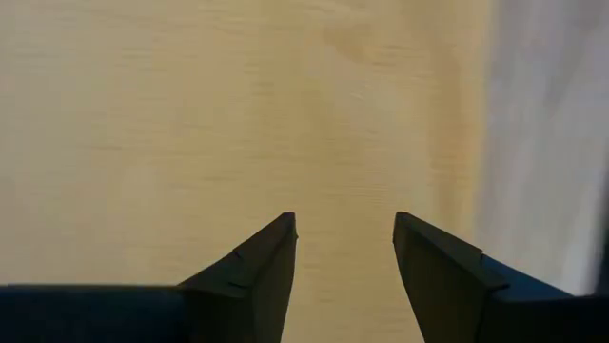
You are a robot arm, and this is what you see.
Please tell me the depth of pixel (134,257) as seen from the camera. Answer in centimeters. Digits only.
18.1
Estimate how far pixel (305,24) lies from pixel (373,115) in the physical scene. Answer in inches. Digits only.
2.8
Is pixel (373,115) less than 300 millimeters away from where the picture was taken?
yep
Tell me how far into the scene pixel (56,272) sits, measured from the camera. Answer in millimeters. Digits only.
178
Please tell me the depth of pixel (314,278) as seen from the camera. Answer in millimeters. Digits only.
186
